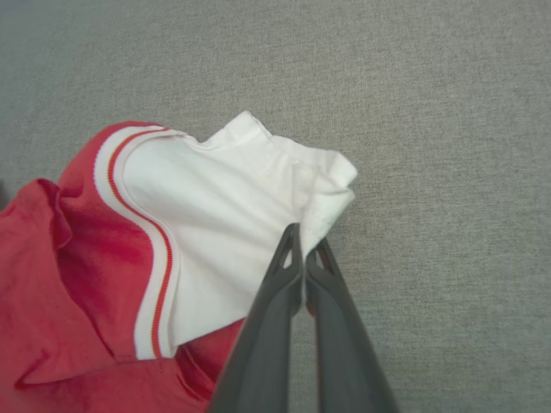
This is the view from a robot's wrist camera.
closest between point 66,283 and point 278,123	point 66,283
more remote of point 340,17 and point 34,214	point 340,17
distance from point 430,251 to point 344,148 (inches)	2.8
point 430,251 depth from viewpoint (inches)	5.4
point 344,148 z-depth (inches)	6.3
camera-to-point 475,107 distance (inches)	5.8
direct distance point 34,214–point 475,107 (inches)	9.2
